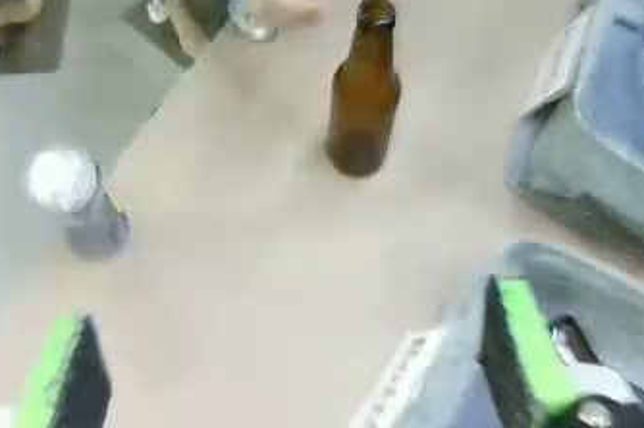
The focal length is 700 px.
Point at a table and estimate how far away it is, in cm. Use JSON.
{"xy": [257, 274], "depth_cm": 55.4}
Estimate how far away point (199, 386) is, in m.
0.505
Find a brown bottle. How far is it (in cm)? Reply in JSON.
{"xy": [363, 105], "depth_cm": 51.4}
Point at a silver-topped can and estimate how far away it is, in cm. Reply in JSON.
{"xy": [80, 205], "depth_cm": 48.1}
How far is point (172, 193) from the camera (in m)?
0.596
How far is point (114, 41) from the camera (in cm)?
185.4
